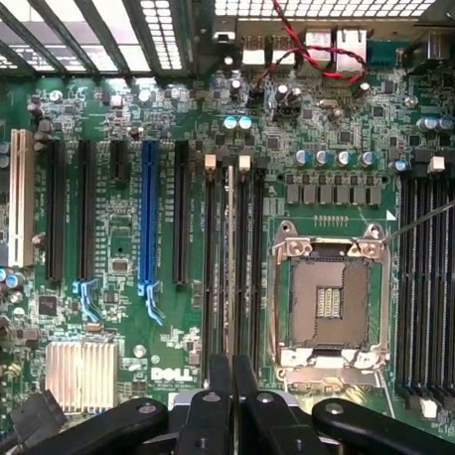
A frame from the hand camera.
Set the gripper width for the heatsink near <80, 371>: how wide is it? 1.8 inches
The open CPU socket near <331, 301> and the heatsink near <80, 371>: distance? 6.6 inches
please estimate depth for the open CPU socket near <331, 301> 9.9 inches
